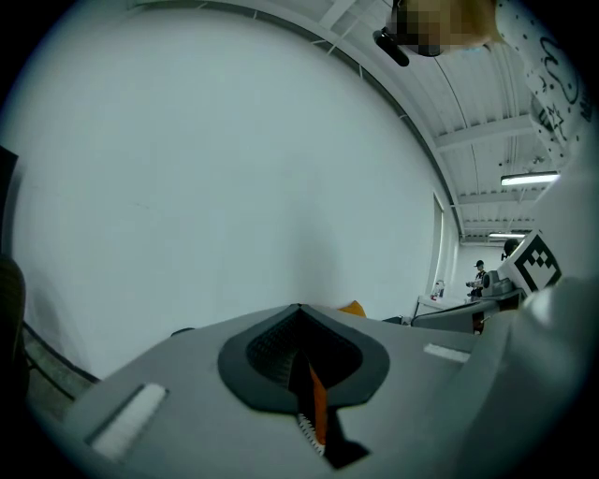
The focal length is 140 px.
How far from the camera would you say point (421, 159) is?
4.154 ft

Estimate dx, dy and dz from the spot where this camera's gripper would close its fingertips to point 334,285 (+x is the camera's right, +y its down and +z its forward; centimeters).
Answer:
(16.1, 17.4, 52.5)

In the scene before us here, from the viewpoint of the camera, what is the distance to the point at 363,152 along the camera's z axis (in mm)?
746

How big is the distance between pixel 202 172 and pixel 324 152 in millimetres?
533

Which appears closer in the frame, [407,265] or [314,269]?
[314,269]

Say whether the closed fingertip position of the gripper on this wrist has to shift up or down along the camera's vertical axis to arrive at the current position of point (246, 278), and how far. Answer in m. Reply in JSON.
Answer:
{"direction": "down", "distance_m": 0.089}

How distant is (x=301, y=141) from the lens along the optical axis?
562mm

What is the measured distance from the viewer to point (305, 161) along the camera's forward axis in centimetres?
57.0

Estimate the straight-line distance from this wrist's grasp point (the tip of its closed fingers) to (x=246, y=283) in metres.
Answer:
0.419

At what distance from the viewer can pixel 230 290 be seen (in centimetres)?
44.3

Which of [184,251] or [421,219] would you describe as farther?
[421,219]

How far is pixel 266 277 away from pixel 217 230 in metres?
0.235

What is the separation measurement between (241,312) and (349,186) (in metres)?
0.747

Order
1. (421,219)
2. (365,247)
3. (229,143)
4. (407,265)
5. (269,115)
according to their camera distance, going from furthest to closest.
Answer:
(421,219) → (407,265) → (365,247) → (269,115) → (229,143)

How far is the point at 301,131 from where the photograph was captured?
0.562m

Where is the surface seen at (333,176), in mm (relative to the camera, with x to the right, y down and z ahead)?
(168, -296, 637)

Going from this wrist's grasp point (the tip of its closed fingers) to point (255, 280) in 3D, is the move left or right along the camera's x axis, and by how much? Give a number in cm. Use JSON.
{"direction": "left", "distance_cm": 16.3}

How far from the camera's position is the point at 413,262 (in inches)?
41.32

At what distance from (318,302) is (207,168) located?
688mm

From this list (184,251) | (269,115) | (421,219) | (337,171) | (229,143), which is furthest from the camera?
(421,219)

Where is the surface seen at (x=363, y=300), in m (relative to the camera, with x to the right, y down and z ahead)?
(0.375, 0.365, 0.735)

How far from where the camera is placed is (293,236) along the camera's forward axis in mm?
545

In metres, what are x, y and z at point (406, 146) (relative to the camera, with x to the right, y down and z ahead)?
(1.091, -0.925, 1.073)

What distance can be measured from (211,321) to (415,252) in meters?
1.520

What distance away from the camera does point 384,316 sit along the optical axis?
2.806 ft

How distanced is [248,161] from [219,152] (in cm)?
11.0

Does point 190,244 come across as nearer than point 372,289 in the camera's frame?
Yes
